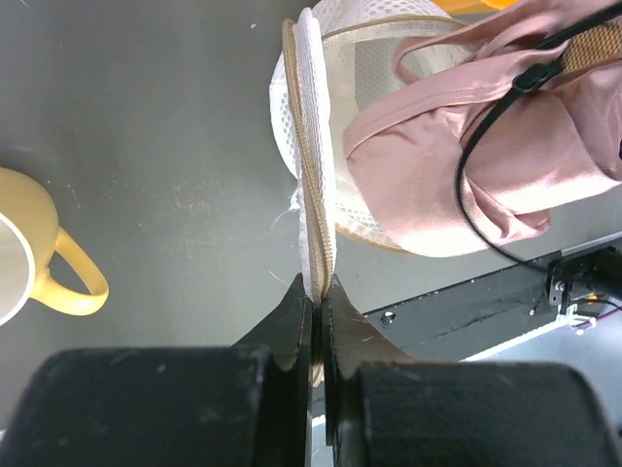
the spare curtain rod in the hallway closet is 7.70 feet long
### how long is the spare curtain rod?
it's 7.70 feet long.

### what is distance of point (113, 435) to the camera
Approx. 1.2 inches.

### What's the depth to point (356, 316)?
Approx. 3.9 inches.

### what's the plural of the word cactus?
the plural of cactus is cacti, though cactuses is fine too.

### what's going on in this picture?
a black gripper is pinching the edge of a white mesh item with beige trim, with pink fabric and a yellow mug nearby on a grey surface.

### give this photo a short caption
gripper holding a mesh item's edge

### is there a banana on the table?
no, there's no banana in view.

